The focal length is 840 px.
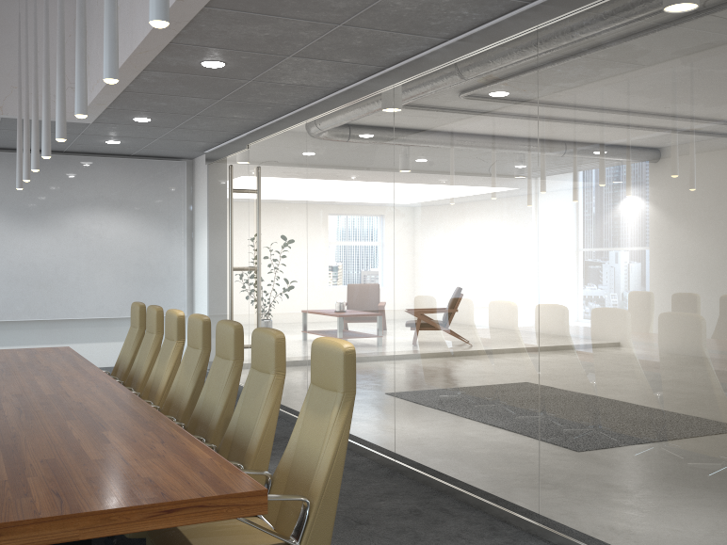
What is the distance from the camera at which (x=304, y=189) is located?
9120 mm

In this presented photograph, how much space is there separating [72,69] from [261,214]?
2.78m

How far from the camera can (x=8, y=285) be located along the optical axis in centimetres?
1217

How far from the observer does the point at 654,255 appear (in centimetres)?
457

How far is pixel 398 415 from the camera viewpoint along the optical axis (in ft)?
23.7

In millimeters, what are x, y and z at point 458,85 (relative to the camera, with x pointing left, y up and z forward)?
(-719, 1425, 6333)

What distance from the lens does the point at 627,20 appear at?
4736 mm

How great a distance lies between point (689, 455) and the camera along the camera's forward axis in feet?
14.3

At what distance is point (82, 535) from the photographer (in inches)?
120

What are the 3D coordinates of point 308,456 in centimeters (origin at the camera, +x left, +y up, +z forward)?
(28, -94, 431)

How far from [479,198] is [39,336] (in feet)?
28.8

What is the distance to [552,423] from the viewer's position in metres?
5.37

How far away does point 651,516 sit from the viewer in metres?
4.62

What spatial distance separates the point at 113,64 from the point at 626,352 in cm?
315

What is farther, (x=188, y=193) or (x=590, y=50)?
(x=188, y=193)

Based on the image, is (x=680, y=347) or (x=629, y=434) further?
(x=629, y=434)

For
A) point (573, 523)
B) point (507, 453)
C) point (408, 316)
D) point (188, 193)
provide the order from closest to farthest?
1. point (573, 523)
2. point (507, 453)
3. point (408, 316)
4. point (188, 193)

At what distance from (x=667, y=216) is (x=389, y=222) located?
3.19 metres

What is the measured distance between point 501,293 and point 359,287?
2285 mm

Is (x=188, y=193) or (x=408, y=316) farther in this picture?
(x=188, y=193)

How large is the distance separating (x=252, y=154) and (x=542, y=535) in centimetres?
668

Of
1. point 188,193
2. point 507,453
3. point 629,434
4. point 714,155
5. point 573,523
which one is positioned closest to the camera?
point 714,155

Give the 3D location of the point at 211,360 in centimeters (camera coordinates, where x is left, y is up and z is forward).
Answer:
(227, -131, 1248)
